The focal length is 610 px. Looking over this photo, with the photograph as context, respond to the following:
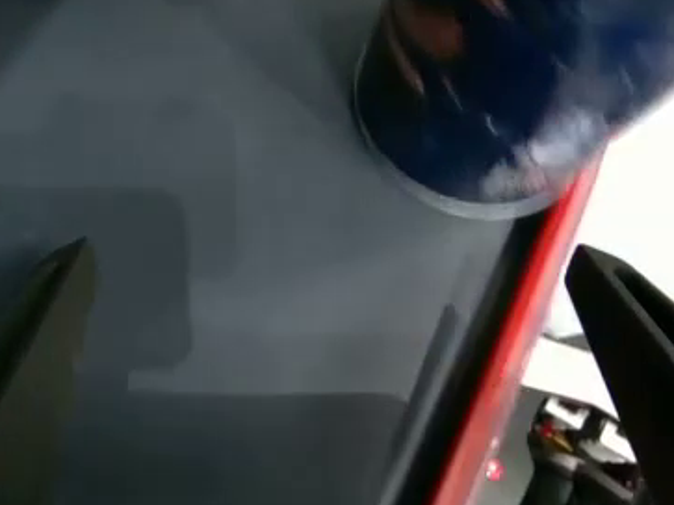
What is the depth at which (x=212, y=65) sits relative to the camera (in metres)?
0.163

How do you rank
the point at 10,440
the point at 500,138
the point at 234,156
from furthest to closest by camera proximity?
the point at 234,156 > the point at 500,138 > the point at 10,440

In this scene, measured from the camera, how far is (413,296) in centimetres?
14.8

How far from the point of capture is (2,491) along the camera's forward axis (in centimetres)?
7.7

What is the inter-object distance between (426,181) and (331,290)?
0.035m

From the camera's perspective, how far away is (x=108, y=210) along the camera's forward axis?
0.146 meters

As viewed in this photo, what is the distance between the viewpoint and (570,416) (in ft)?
3.250

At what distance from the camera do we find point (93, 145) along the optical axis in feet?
0.496

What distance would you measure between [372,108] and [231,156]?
3.7 cm

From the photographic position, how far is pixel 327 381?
13.9 centimetres

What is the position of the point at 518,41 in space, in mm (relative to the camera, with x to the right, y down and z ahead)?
(29, -34, 102)

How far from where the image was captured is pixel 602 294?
11.7 centimetres

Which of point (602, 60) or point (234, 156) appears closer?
point (602, 60)

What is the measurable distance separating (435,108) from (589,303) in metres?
0.049

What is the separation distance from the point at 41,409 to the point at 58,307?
0.72 inches

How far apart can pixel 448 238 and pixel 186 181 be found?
0.220 ft

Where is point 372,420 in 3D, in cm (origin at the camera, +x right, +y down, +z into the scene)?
(0.8, 3.8, 13.7)

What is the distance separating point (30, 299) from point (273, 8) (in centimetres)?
11.0

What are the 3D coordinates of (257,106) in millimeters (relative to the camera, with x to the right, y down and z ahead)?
(-21, -38, 160)

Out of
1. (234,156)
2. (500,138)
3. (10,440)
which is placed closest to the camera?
(10,440)

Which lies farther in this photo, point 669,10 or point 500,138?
point 500,138

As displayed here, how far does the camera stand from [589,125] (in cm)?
11.6
